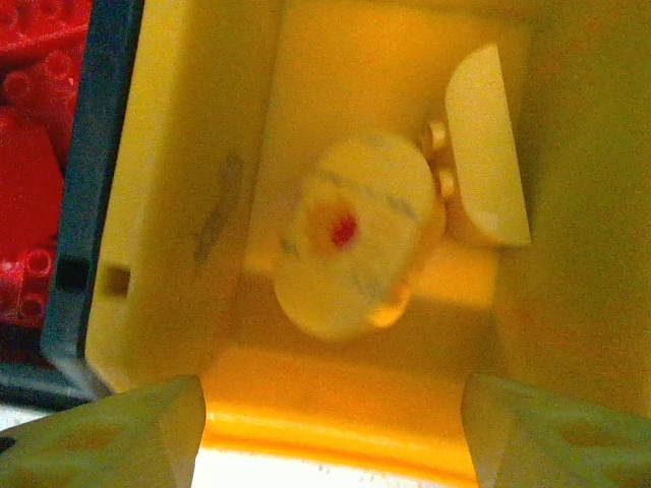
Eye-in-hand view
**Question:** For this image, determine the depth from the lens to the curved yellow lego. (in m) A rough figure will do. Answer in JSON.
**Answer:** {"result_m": 0.12}

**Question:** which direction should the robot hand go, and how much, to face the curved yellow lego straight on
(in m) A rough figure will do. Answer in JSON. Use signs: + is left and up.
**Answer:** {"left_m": -0.05, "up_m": 0.04}

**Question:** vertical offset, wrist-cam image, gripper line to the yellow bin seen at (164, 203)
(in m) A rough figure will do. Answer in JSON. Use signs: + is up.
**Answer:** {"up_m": 0.04}

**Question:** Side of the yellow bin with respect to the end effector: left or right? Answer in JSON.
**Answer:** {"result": "left"}

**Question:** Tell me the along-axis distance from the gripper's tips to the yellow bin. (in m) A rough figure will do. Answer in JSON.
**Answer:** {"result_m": 0.01}

